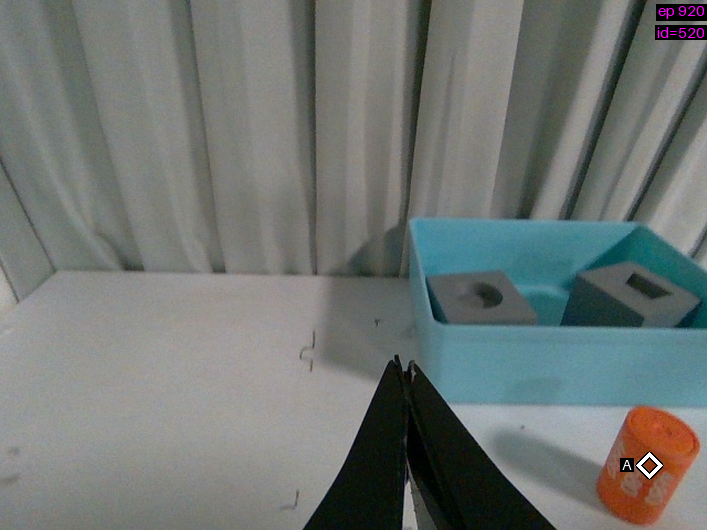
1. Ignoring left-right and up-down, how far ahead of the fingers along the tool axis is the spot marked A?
About 12.3 centimetres.
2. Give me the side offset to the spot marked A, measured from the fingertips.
About 20.3 centimetres right, I think.
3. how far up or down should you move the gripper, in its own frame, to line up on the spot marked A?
Just 20.7 centimetres down.
